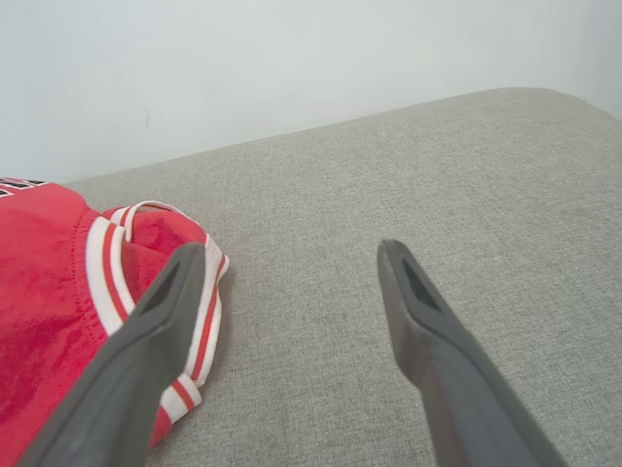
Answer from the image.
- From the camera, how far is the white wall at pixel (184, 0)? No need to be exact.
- Somewhere near 50 cm.
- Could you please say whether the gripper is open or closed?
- The gripper is open.
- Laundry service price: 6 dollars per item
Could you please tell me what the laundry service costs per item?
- 6 dollars per item
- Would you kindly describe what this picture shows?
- A red piece of clothing with white and red striped trim lies on the left of a grey fabric surface, with a pale wall behind and two dark gripper fingers in the foreground.
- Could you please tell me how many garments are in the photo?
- There is one garment in the photo.
